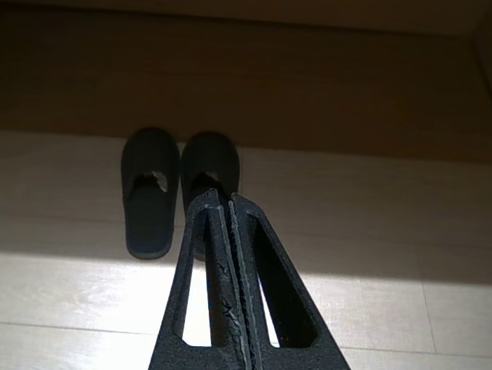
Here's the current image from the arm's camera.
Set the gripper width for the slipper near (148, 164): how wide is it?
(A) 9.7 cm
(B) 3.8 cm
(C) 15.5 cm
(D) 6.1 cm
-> A
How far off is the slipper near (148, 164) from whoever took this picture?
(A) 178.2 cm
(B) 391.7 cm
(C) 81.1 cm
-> C
